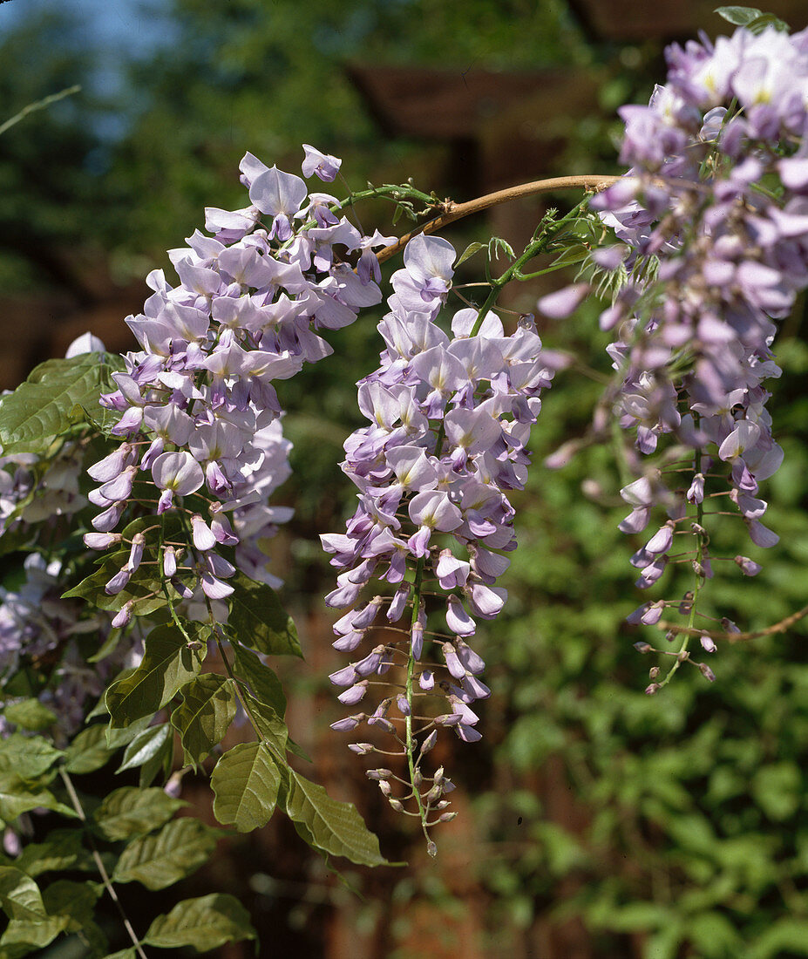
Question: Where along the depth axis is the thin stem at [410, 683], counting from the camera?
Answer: ~18.2 inches

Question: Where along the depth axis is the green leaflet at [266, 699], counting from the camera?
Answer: ~19.8 inches

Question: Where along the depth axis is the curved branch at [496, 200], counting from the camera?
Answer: ~19.9 inches

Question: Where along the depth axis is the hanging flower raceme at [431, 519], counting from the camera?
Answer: ~18.0 inches

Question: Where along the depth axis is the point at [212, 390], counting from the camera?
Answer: ~18.7 inches

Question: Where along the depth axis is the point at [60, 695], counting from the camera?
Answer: ~23.1 inches

